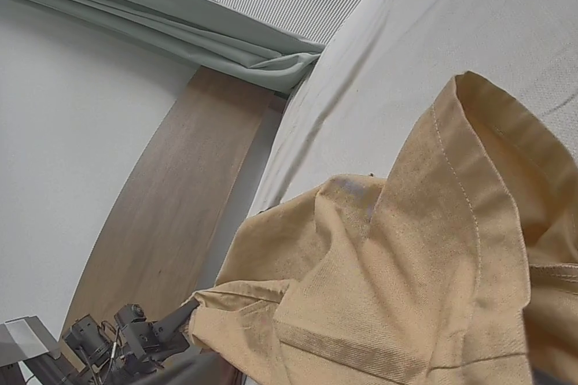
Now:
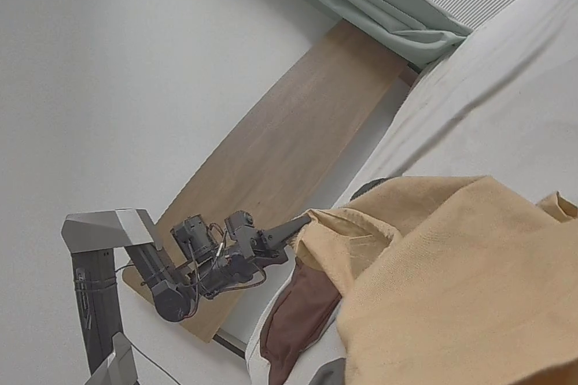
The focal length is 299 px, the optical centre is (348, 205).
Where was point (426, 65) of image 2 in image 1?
[291, 89]
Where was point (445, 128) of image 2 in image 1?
[307, 144]
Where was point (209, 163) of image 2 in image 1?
[99, 244]
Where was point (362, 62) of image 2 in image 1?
[229, 102]
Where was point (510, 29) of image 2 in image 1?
[352, 34]
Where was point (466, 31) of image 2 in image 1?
[319, 48]
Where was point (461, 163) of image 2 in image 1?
[320, 173]
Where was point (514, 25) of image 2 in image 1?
[355, 29]
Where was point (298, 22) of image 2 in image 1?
[159, 79]
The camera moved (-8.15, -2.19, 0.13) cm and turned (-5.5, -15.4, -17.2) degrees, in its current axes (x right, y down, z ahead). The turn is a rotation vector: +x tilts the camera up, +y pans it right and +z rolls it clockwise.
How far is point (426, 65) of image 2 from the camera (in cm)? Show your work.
In image 1: (291, 89)
Lens distortion: too large to triangulate
Depth ≈ 128.3 cm
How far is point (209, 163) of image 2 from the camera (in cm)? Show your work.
In image 1: (99, 244)
Lens distortion: too large to triangulate
Depth ≈ 103.7 cm
